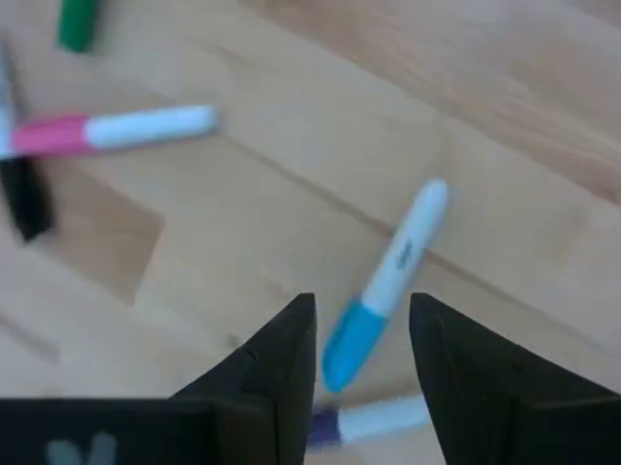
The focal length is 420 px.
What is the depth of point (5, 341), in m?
0.21
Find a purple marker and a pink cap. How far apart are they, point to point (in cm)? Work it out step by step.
Purple marker: at (342, 425), depth: about 16.7 cm
Pink cap: at (54, 136), depth: about 16.4 cm
Difference in the image plane: about 16.1 cm
Depth difference = 16.7 - 16.4 = 0.3 cm
Total distance = sqrt(difference in the image plane^2 + depth difference^2) = sqrt(16.1^2 + 0.3^2) = 16.1 cm
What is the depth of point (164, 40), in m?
0.15
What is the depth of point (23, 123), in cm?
17.6
